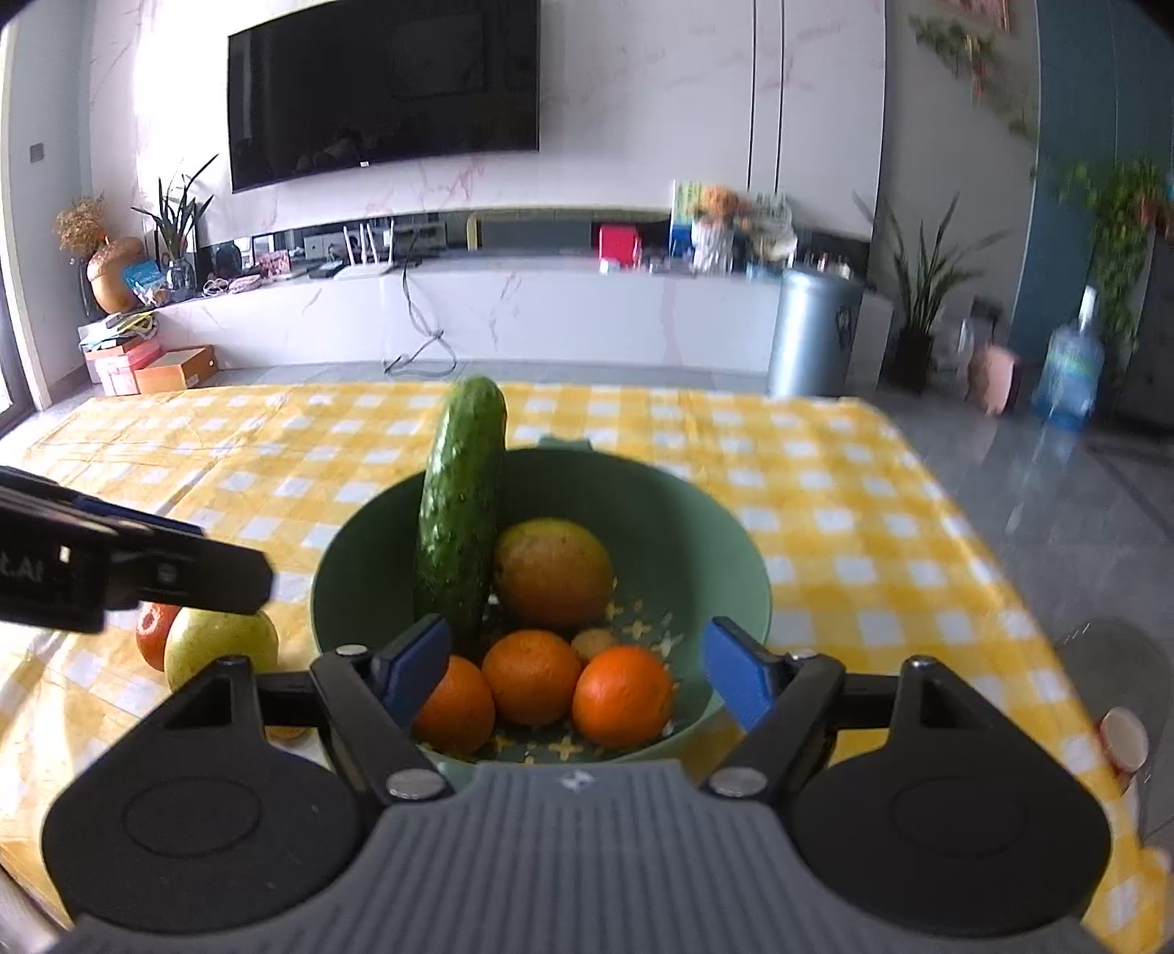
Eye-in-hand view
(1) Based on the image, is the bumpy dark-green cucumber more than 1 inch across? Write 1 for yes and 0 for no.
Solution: 1
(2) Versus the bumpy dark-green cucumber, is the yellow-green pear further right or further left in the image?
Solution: left
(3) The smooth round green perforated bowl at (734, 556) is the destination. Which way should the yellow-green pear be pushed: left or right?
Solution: right
